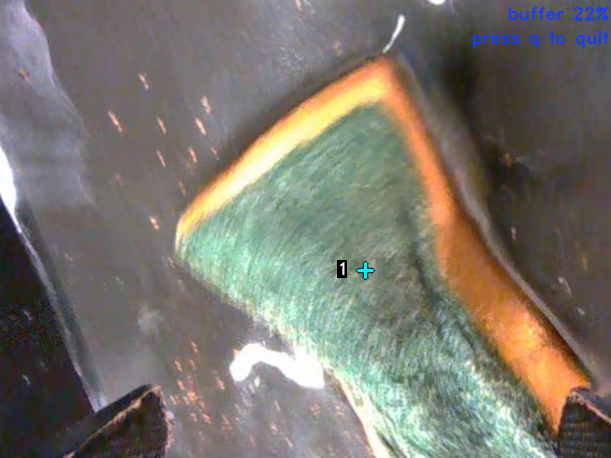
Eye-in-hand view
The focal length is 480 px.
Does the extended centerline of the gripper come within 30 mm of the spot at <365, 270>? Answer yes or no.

yes

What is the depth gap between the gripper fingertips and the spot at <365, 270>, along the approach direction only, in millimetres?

approximately 26 mm

